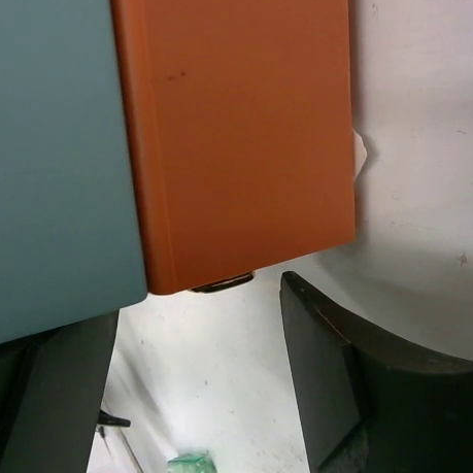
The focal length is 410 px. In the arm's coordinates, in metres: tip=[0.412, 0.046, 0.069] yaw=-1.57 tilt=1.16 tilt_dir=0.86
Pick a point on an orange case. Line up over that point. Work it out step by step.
Orange case: pixel (236, 65)
Going straight down, the gripper lands at: (292, 261)
Error right in the picture ≈ 0.037 m, after correcting for the viewing angle (in raw pixels, the point is left of the landing spot)
Error up in the picture ≈ 0.068 m
Picture right, in the arm's axes = (cos(yaw), sin(yaw)) = (cos(-1.57), sin(-1.57)) = (0.001, -1.000)
Picture up, in the arm's axes = (-sin(yaw), cos(yaw)) = (1.000, 0.001)
Move = error right · picture right + error up · picture up = 0.037 · (0.001, -1.000) + 0.068 · (1.000, 0.001) = (0.068, -0.037) m
Target = tip + move = (0.412, 0.046) + (0.068, -0.037) = (0.480, 0.009) m
Length of the move = √(0.068² + (-0.037)²) = 0.077 m
Already lined up (within 0.02 m)? 0.077 ≥ 0.02, so no
